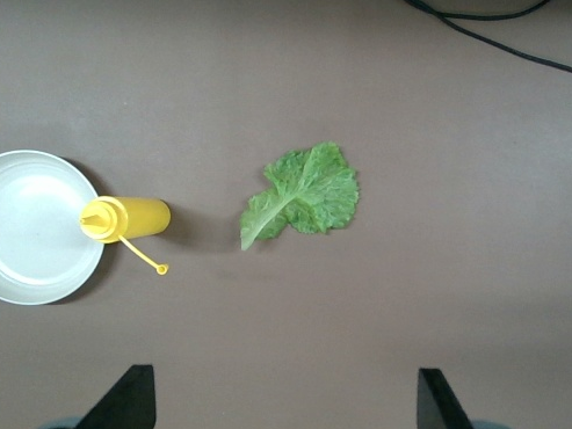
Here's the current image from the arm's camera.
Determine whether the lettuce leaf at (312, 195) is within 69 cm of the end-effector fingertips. yes
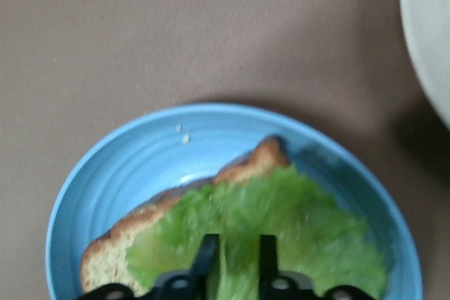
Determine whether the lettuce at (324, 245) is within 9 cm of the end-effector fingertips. yes
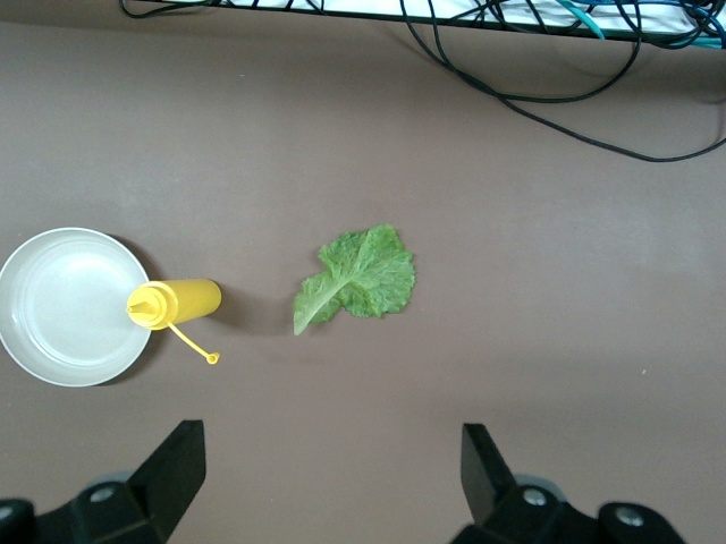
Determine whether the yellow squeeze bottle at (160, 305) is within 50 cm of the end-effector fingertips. yes
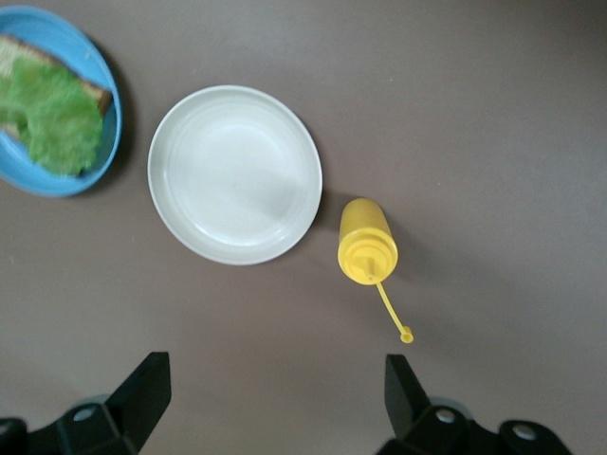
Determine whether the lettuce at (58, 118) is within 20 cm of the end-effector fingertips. no
